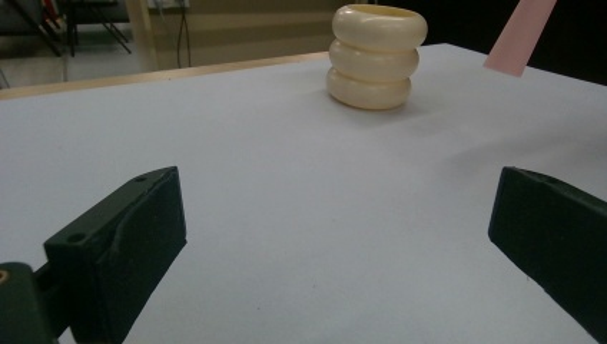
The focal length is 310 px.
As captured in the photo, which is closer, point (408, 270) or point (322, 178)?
point (408, 270)

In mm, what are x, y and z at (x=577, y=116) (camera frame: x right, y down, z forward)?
(344, -70, 387)

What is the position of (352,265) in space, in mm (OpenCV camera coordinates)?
(28, 54, 179)

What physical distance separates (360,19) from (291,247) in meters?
0.243

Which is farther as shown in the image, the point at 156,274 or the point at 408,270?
the point at 408,270

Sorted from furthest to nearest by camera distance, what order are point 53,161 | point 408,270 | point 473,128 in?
point 473,128, point 53,161, point 408,270

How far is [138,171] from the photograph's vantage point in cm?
23.5

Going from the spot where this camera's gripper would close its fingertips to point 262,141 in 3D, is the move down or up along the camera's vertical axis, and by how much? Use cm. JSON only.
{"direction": "up", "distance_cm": 3.0}

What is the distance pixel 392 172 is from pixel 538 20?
0.511 feet

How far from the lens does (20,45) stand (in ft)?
9.020

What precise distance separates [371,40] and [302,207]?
0.196 metres

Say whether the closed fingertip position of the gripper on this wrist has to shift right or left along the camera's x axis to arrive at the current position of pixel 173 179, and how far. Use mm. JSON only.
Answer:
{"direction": "left", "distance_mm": 45}

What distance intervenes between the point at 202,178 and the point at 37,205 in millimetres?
103

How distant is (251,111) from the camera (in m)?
0.338

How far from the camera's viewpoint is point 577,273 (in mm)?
69

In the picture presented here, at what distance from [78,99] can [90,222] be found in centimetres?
34.4

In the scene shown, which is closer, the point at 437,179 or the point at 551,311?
the point at 551,311

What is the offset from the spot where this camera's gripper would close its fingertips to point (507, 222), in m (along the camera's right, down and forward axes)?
(0.048, 0.012, -0.025)

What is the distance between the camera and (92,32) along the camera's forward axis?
3.150 meters

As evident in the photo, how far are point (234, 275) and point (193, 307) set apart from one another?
0.082 feet

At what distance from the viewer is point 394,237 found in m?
0.199

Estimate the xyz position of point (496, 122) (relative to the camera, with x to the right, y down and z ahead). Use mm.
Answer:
(222, -57, 355)

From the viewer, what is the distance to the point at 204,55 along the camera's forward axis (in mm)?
1503

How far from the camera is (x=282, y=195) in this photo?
8.85 inches

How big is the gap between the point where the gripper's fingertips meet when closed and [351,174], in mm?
144

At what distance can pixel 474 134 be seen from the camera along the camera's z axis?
329mm

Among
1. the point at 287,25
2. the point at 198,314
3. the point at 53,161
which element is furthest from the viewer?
the point at 287,25
